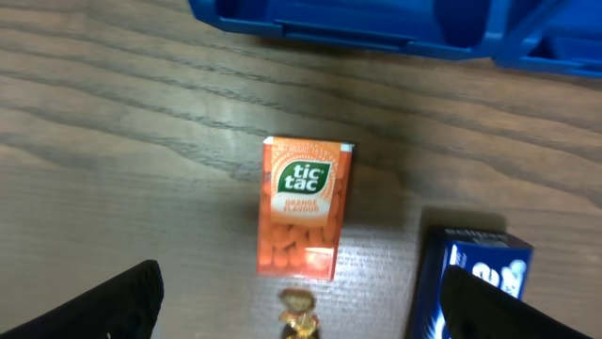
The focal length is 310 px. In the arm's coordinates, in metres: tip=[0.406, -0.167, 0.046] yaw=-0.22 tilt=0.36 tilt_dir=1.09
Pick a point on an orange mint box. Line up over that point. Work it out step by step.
Orange mint box: at (307, 207)
Where the gripper would land: (292, 238)
Gap right in the image ≈ 0.007 m
Gap up in the image ≈ 0.014 m
Image right, in the arm's axes = (cos(yaw), sin(yaw)) = (cos(-0.22), sin(-0.22)) = (0.976, -0.218)
Image up, in the arm's axes = (-sin(yaw), cos(yaw)) = (0.218, 0.976)
Move = gap right · image right + gap up · image up = 0.007 · (0.976, -0.218) + 0.014 · (0.218, 0.976) = (0.010, 0.012) m
New position = tip + move = (0.406, -0.167) + (0.010, 0.012) = (0.416, -0.155) m
Length of the move = √(0.010² + 0.012²) = 0.016 m
Lined up before the move (within 0.02 m)? 0.016 < 0.02, so yes
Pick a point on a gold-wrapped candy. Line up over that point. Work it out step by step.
Gold-wrapped candy: at (299, 318)
Where the gripper would land: (292, 238)
Gap right in the image ≈ 0.004 m
Gap up in the image ≈ -0.044 m
Image right, in the arm's axes = (cos(yaw), sin(yaw)) = (cos(-0.22), sin(-0.22)) = (0.976, -0.218)
Image up, in the arm's axes = (-sin(yaw), cos(yaw)) = (0.218, 0.976)
Move = gap right · image right + gap up · image up = 0.004 · (0.976, -0.218) + (-0.044) · (0.218, 0.976) = (-0.006, -0.044) m
New position = tip + move = (0.406, -0.167) + (-0.006, -0.044) = (0.400, -0.211) m
Length of the move = √((-0.006)² + (-0.044)²) = 0.044 m
Lined up before the move (within 0.02 m)? 0.044 ≥ 0.02, so no
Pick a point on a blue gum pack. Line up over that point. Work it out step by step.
Blue gum pack: at (491, 257)
Where the gripper would land: (292, 238)
Gap right in the image ≈ 0.084 m
Gap up in the image ≈ -0.005 m
Image right, in the arm's axes = (cos(yaw), sin(yaw)) = (cos(-0.22), sin(-0.22)) = (0.976, -0.218)
Image up, in the arm's axes = (-sin(yaw), cos(yaw)) = (0.218, 0.976)
Move = gap right · image right + gap up · image up = 0.084 · (0.976, -0.218) + (-0.005) · (0.218, 0.976) = (0.081, -0.023) m
New position = tip + move = (0.406, -0.167) + (0.081, -0.023) = (0.487, -0.190) m
Length of the move = √(0.081² + (-0.023)²) = 0.084 m
Lined up before the move (within 0.02 m)? 0.084 ≥ 0.02, so no
